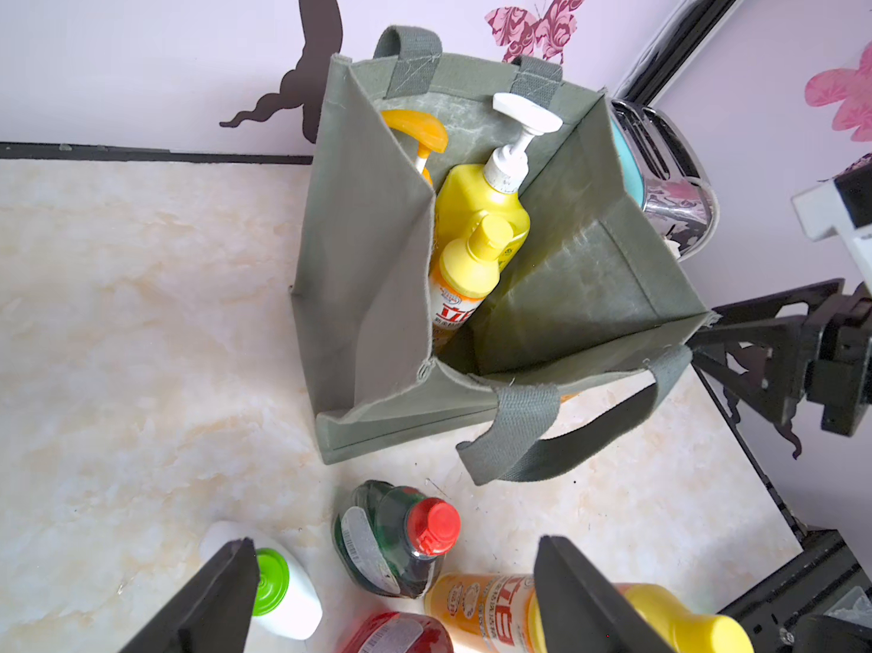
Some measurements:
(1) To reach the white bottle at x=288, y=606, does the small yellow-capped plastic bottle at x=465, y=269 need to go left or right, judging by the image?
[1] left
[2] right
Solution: [1]
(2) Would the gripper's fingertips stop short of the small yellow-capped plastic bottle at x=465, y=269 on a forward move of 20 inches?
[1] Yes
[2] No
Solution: [2]
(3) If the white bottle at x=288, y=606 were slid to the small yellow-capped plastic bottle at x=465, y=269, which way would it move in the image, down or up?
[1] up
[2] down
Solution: [1]
